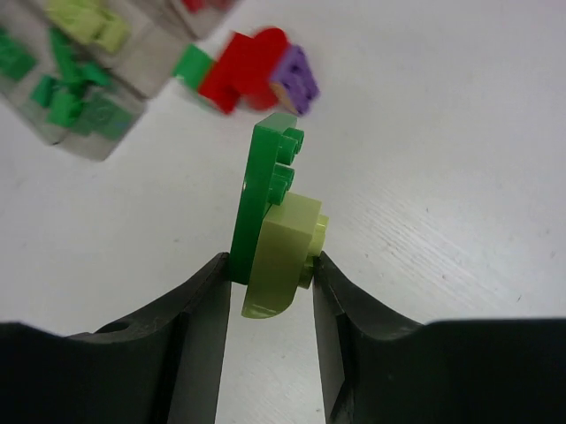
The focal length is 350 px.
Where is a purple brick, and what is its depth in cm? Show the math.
Location: (292, 81)
Endpoints: (273, 90), (311, 74)
Span in the image = √((311 − 273)² + (90 − 74)²) = 41 px
Actual span ≈ 3.3 cm
Distance from the camera = focal length × actual span / span in the image = 350 × 3.3 / 41 = 28.2 cm
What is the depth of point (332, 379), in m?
0.08
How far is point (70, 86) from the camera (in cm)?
32.6
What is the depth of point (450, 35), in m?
0.30
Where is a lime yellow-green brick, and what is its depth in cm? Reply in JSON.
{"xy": [294, 227], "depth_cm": 12.8}
